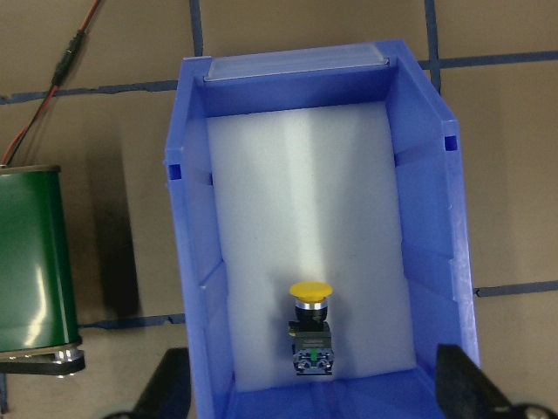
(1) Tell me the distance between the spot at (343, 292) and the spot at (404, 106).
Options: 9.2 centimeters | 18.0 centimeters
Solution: 18.0 centimeters
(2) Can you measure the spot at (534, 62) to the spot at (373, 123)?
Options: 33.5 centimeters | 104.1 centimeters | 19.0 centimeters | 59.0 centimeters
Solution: 19.0 centimeters
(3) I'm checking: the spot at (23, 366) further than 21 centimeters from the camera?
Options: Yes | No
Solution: Yes
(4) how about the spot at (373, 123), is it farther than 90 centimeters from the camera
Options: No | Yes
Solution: No
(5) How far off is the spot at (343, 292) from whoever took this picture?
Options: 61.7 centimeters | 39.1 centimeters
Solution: 39.1 centimeters
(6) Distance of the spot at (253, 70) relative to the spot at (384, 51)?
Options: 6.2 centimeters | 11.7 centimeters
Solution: 11.7 centimeters
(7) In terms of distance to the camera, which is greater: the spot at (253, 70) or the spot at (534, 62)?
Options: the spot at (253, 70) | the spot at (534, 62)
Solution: the spot at (534, 62)
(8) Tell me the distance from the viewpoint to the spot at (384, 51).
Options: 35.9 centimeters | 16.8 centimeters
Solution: 35.9 centimeters
